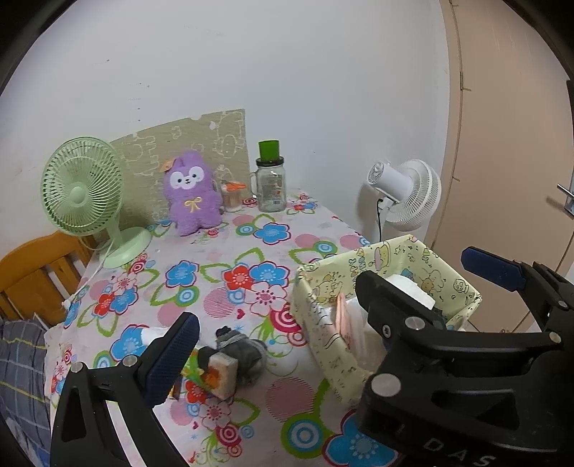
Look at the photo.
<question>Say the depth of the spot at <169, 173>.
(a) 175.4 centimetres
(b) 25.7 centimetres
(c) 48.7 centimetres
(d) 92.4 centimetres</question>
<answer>(c) 48.7 centimetres</answer>
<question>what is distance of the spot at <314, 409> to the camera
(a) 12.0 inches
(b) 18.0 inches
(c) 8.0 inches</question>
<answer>(c) 8.0 inches</answer>
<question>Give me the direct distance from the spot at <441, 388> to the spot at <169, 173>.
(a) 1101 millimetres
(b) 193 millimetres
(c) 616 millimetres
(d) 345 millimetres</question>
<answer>(c) 616 millimetres</answer>
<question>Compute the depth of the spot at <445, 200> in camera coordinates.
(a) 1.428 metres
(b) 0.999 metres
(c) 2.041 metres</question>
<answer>(b) 0.999 metres</answer>
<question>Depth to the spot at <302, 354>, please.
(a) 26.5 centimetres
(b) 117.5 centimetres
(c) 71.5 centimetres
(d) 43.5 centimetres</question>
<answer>(a) 26.5 centimetres</answer>
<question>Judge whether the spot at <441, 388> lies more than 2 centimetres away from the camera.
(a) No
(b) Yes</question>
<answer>(b) Yes</answer>
